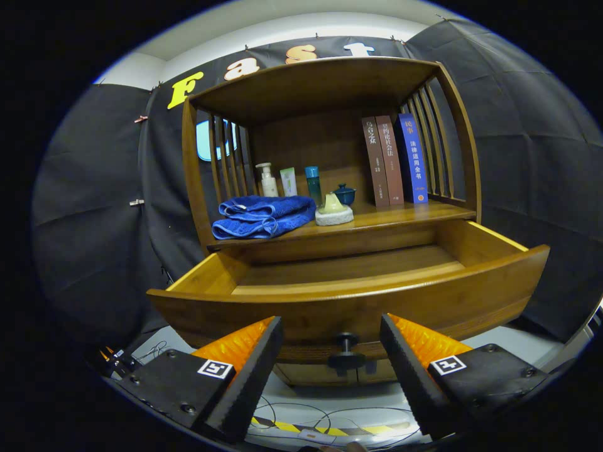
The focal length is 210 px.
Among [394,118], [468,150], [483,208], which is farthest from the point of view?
[483,208]

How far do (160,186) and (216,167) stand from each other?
0.995 metres

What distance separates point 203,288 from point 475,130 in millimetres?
1171

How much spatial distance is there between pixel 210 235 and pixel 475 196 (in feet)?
1.731

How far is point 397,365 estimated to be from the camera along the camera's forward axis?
7.8 centimetres

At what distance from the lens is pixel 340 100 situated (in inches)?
19.60

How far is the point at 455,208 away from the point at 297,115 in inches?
23.18

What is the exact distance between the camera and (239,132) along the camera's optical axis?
0.582m

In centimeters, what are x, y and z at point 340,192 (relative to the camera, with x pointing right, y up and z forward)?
(10.2, 10.5, 54.3)

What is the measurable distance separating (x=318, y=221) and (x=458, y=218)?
10.52 inches

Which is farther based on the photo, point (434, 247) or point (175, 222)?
point (175, 222)

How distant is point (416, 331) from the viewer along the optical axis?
9.5 centimetres

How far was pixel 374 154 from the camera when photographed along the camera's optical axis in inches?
18.29

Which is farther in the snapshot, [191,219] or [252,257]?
[191,219]

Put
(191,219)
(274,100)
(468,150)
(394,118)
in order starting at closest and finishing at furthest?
1. (468,150)
2. (274,100)
3. (394,118)
4. (191,219)

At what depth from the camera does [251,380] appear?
65 millimetres

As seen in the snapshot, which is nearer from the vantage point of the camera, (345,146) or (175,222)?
(345,146)

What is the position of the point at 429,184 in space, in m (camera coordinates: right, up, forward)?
(0.349, 0.137, 0.482)

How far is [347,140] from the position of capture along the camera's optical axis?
2.018ft

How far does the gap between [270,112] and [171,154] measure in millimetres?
918

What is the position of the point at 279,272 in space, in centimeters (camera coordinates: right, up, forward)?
(-5.3, -12.2, 46.8)

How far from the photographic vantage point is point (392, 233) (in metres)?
0.442

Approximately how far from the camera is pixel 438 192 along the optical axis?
0.431 meters
